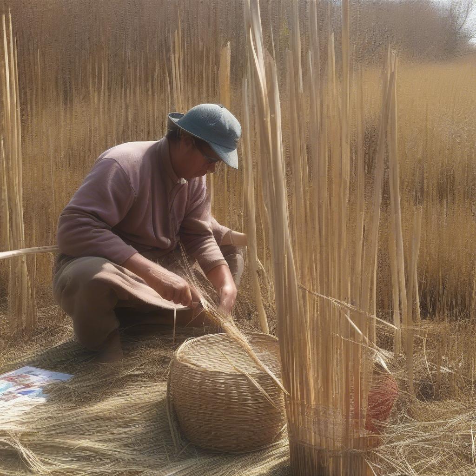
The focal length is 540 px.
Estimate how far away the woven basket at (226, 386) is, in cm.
135.5
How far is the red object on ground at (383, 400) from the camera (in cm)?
119.0
